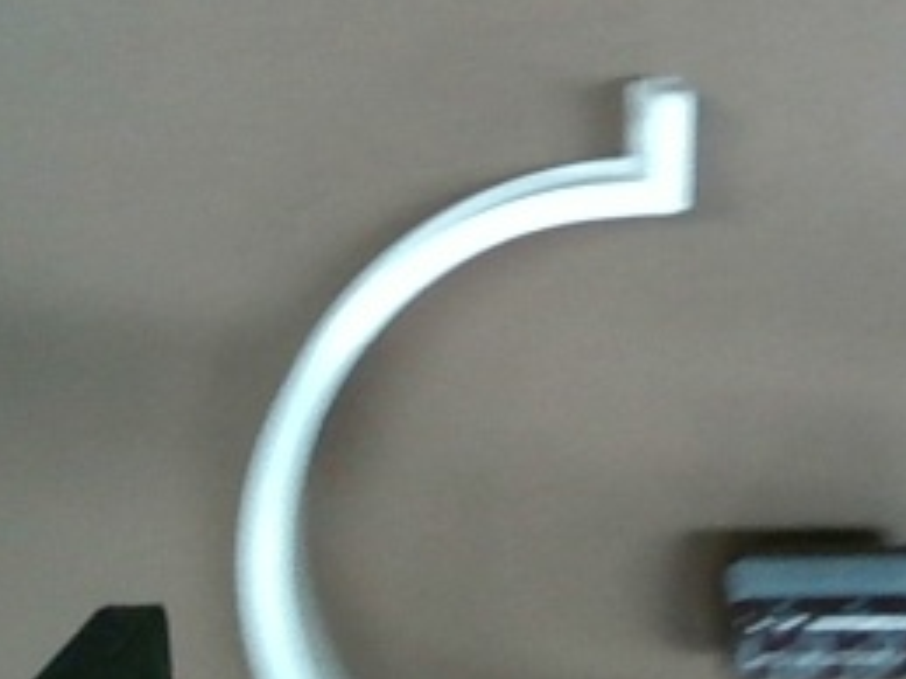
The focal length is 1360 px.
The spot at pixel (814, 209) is 0 millimeters above the table.
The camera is 297 millimeters above the table.
